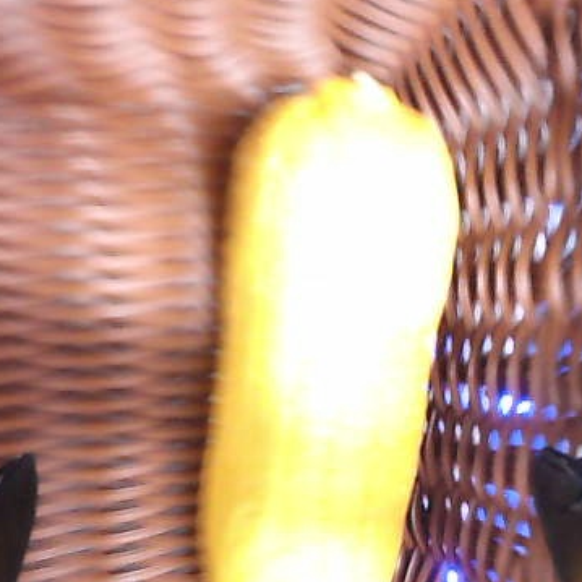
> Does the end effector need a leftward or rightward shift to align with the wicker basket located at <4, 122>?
left
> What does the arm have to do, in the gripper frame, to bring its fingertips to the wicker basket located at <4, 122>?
left by 7.4 cm; up by 5.4 cm; forward by 8.4 cm
